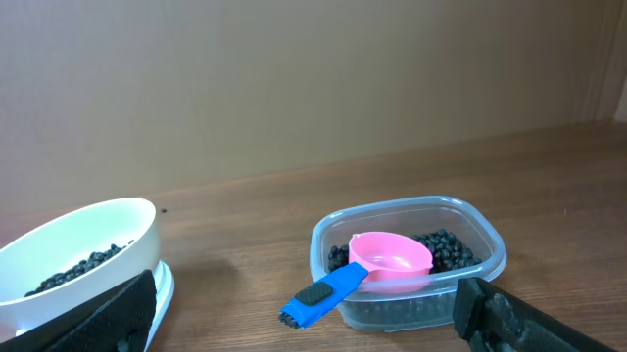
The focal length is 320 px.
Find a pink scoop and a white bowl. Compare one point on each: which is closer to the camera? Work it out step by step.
Pink scoop: at (393, 255), depth ≈ 30.5 cm
White bowl: at (42, 254), depth ≈ 36.2 cm
Comparison: 30.5 < 36.2
Closer to the camera: pink scoop
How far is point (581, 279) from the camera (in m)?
0.295
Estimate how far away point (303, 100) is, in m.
0.571
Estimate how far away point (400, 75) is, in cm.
55.1
